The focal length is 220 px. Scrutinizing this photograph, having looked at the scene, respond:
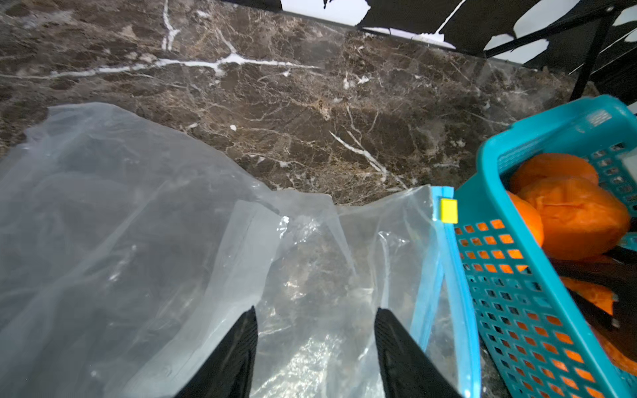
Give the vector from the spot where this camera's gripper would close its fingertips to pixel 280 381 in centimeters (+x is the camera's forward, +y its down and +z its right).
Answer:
(7.3, 8.2, -2.4)

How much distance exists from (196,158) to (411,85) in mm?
298

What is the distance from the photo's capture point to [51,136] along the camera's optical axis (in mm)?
179

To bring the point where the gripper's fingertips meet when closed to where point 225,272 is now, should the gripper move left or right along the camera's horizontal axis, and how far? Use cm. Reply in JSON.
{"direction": "left", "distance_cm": 7.1}

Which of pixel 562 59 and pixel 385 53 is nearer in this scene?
pixel 385 53

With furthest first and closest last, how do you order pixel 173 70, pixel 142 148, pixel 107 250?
1. pixel 173 70
2. pixel 142 148
3. pixel 107 250

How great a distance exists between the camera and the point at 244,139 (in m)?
0.223

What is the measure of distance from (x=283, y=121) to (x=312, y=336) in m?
0.195

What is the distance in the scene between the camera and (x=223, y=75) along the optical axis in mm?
241

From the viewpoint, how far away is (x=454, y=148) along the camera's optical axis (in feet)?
0.994

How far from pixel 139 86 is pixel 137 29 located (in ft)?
0.223

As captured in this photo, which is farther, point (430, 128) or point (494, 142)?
point (430, 128)

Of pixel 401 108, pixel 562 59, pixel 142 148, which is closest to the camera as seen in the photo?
pixel 142 148

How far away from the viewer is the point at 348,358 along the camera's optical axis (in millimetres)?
185

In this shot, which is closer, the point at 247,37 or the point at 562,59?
the point at 247,37

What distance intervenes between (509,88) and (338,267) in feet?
1.439

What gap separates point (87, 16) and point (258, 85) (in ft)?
0.567

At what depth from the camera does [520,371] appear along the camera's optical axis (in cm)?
19.1

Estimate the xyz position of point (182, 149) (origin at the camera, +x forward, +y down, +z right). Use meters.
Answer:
(0.204, -0.037, -0.119)

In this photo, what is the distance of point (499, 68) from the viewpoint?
40.5 cm

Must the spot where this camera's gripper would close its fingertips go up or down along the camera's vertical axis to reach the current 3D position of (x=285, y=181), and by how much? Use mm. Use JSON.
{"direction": "up", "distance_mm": 61}

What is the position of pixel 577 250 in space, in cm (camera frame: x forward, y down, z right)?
(19.6, 4.7, 23.2)

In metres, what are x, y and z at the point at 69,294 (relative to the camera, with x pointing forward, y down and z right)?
(0.151, 0.065, -0.166)

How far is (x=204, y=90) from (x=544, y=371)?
0.369 metres

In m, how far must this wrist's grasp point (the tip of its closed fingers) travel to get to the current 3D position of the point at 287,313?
0.100

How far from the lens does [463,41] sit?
1.355ft

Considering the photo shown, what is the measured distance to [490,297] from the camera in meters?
0.187
